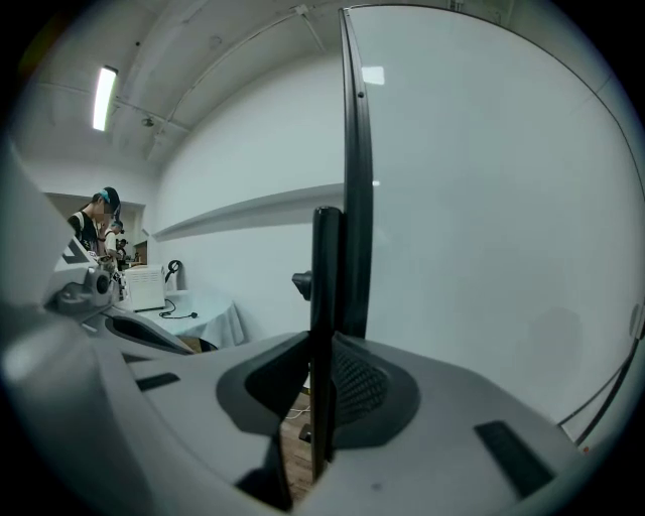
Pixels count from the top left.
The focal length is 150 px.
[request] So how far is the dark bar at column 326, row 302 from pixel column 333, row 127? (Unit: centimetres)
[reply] 93.5
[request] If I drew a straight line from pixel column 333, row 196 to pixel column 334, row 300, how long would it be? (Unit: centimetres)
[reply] 80.0
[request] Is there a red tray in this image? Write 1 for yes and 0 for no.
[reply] 0
